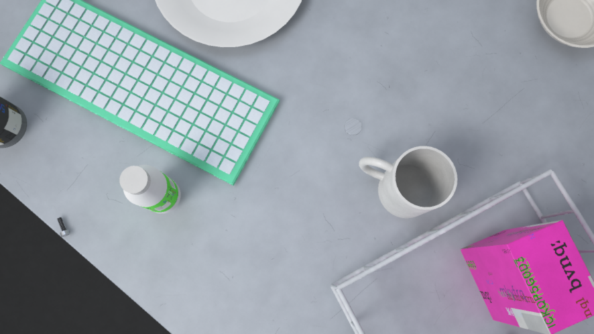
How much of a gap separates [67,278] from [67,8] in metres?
1.071

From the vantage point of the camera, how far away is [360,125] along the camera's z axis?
0.720 metres

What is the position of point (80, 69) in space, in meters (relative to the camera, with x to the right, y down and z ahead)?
(-0.291, -0.131, 0.719)

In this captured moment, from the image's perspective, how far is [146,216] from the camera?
0.697 meters

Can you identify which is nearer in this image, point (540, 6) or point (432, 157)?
point (432, 157)

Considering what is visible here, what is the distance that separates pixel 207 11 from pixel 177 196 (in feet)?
0.864

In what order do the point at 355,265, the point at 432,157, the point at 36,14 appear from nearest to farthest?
the point at 432,157 < the point at 355,265 < the point at 36,14

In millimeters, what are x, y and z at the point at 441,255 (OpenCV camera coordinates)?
(187, 114, 691)

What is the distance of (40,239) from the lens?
1600mm

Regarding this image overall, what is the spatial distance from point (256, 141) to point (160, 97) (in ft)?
0.463

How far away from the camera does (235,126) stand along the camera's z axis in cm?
70.3

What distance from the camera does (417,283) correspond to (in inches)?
26.94

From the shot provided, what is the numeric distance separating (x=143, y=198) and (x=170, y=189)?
4.9 cm

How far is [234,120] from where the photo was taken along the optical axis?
705mm

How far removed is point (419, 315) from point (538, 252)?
192 millimetres

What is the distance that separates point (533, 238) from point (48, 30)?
0.656 meters

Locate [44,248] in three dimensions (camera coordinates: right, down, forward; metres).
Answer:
(-0.751, 0.244, 1.595)

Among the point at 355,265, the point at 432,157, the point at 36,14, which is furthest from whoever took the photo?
the point at 36,14

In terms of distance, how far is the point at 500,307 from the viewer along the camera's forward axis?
2.074ft

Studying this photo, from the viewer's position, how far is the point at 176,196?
67.6cm

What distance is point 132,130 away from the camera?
2.309 ft

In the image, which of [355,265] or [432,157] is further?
[355,265]
